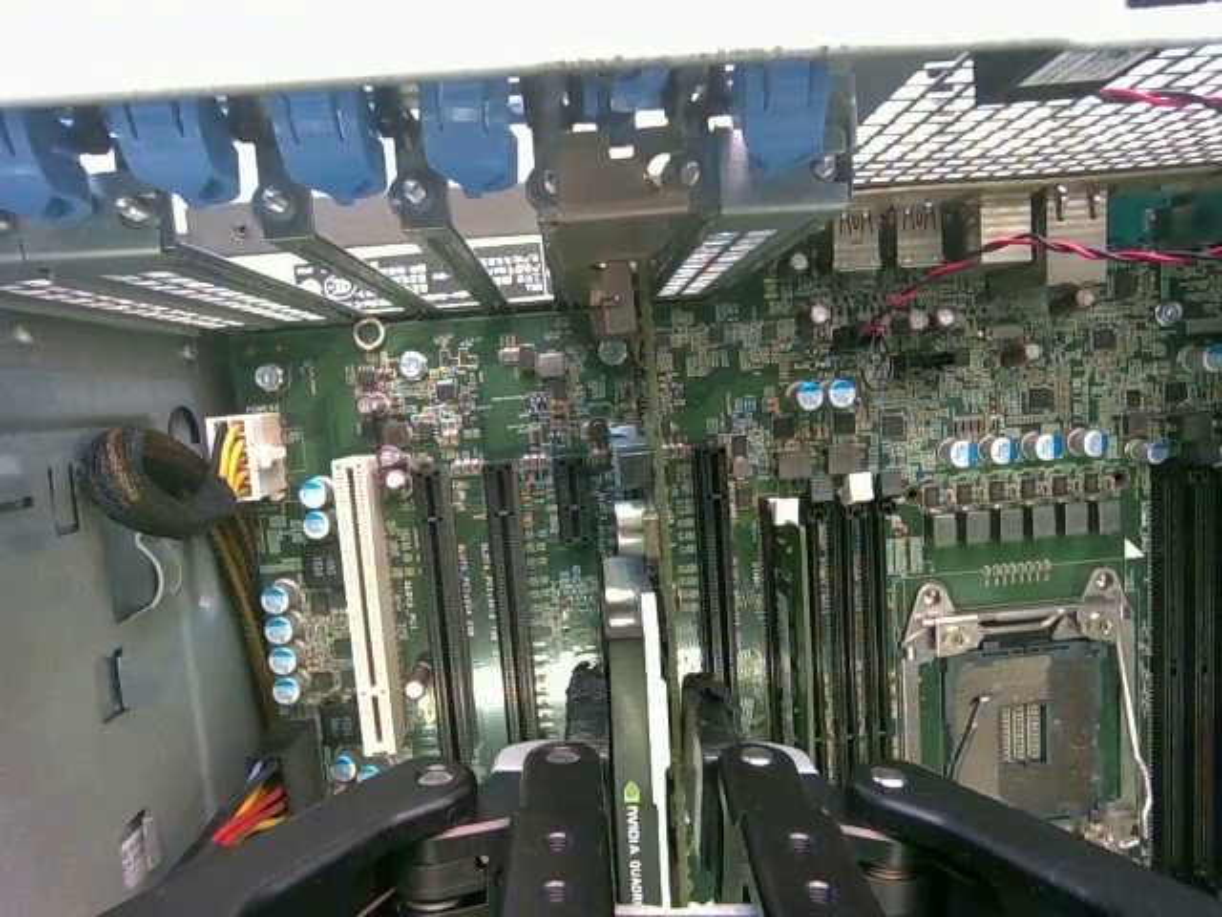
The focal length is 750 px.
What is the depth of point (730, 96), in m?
0.106
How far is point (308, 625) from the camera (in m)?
0.224
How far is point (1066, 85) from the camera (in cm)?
9.2
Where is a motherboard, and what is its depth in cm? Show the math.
Location: (888, 530)
Edges: (259, 538), (1154, 553)
Size in the image = √((1154 − 259)² + (553 − 538)²) = 895 px
Real size ≈ 27.7 cm
Depth = focal length × real size / size in the image = 750 × 27.7 / 895 = 23.2 cm
